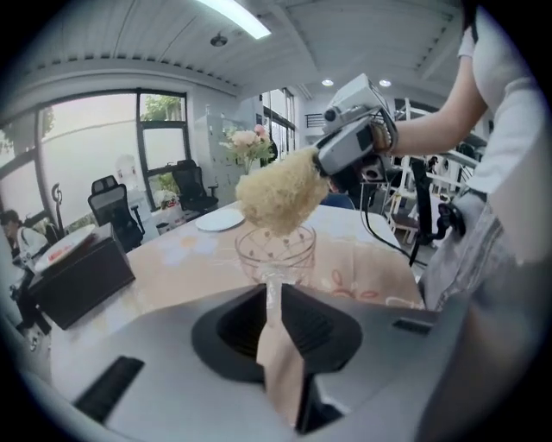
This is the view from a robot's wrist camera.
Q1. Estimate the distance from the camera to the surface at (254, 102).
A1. 282.1 centimeters

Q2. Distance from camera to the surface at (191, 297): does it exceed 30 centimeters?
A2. no

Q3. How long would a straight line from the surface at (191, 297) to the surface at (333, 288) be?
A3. 21.0 centimeters

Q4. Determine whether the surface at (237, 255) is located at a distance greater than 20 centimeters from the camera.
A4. yes

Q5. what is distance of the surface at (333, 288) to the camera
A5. 17.0 centimeters

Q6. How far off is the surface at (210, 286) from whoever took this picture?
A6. 17.8 centimeters

